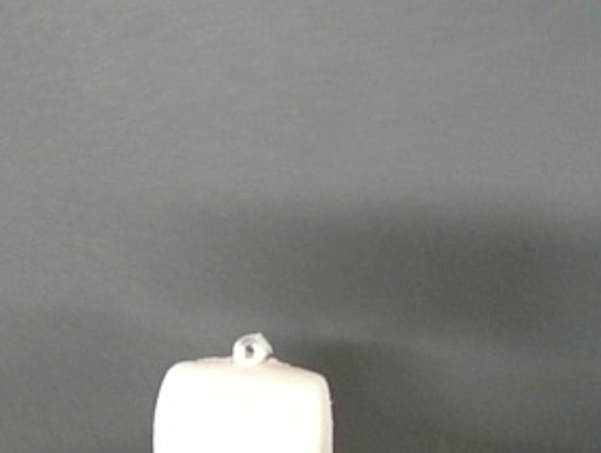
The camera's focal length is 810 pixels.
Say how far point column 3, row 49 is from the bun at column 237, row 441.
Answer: about 5.5 inches
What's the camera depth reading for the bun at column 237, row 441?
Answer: about 5.5 inches
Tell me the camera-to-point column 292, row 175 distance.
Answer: about 8.8 inches
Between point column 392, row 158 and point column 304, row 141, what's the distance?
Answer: about 1.0 inches
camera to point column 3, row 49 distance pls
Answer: about 8.8 inches
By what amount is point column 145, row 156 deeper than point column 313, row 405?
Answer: about 3.1 inches
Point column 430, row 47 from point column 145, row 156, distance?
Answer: about 3.3 inches
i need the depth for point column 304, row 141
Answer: about 8.8 inches
